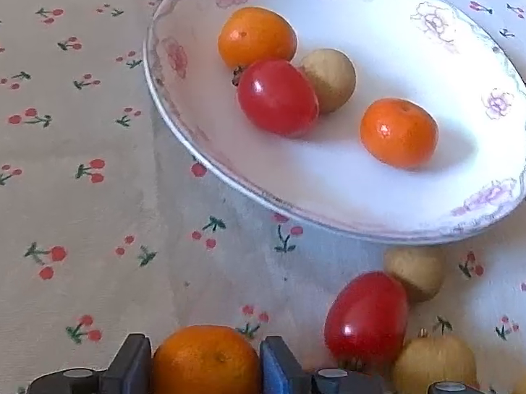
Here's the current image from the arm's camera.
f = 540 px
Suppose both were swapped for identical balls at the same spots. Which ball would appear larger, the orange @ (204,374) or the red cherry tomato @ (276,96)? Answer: The orange.
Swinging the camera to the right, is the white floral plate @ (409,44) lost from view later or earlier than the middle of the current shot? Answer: Later.
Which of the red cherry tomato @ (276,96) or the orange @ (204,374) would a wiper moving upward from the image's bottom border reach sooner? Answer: The orange.
